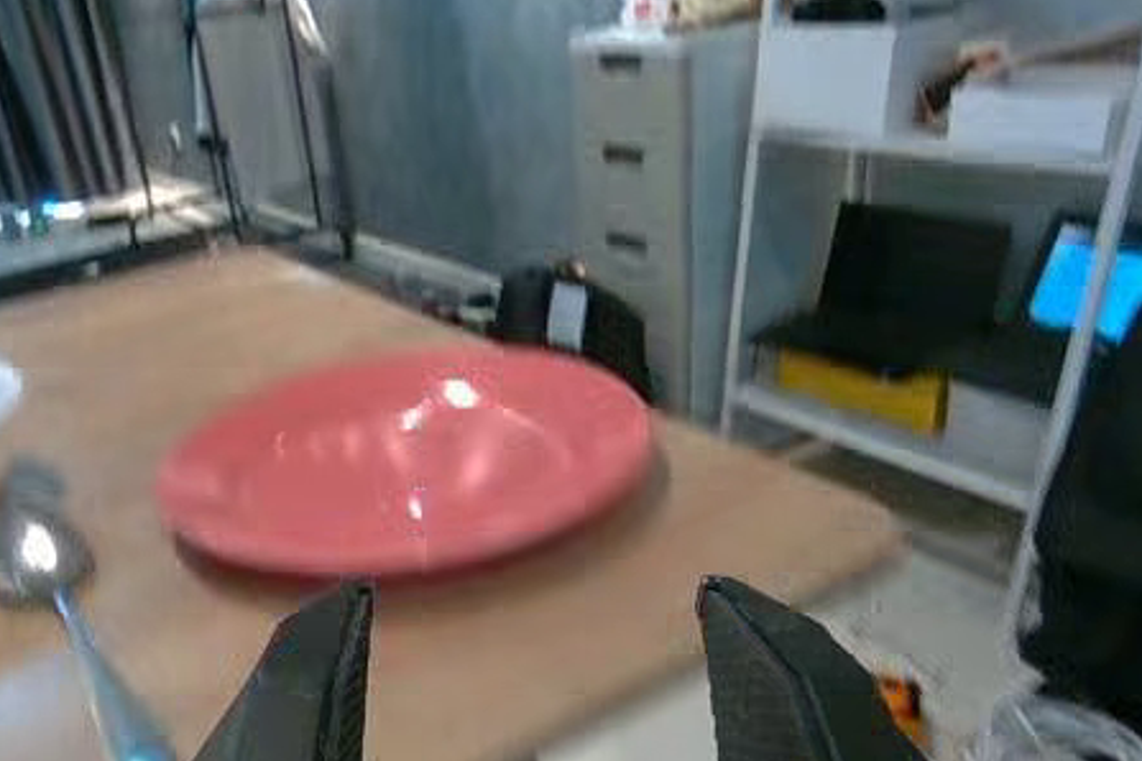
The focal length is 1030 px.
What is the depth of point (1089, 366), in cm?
120.0
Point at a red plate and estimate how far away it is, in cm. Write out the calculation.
Location: (430, 458)
Edge pixels: (162, 509), (647, 419)
Apparent size = sqrt((647 - 162)^2 + (509 - 419)^2) = 493 px
Actual size: about 19.9 cm
Depth = focal length * actual size / apparent size = 1030 * 19.9 / 493 = 41.6 cm
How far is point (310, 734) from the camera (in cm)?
7.9
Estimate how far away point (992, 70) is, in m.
1.234
